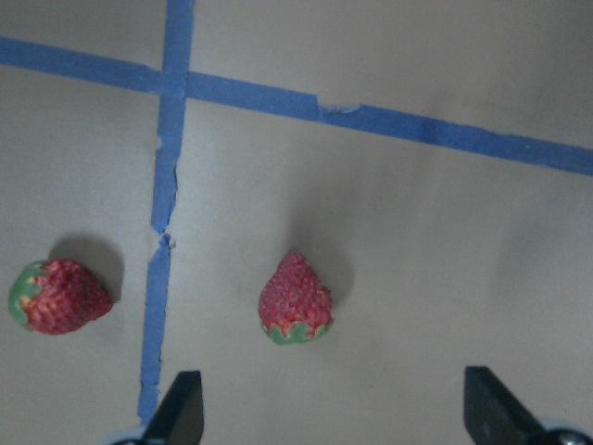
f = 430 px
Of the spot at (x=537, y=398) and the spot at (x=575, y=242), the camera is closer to the spot at (x=575, y=242).
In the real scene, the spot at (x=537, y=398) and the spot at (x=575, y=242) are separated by 8.5 centimetres, point to point.
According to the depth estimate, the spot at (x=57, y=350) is 20.9 centimetres from the camera.
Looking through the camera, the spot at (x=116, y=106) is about 16.4 centimetres away.
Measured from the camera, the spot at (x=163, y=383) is 21.4 centimetres away.
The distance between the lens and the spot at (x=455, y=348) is 20.2 centimetres.
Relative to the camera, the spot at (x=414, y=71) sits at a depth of 15.7 centimetres.
